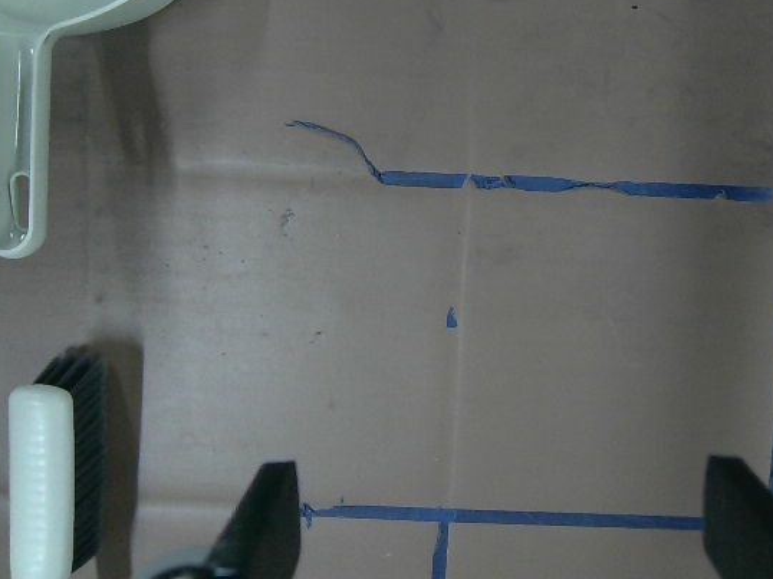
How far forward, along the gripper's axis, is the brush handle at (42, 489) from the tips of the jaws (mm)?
243 mm
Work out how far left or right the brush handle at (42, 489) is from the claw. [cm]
Left: 26.9 cm
